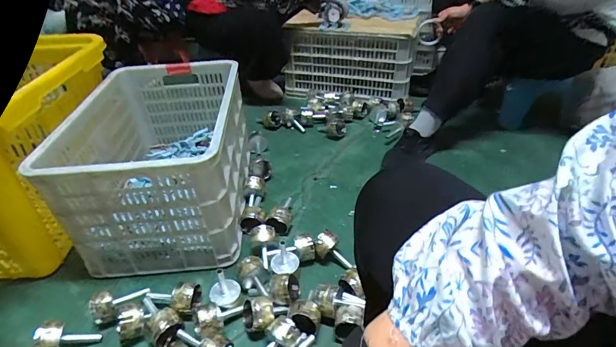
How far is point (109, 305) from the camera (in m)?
0.700
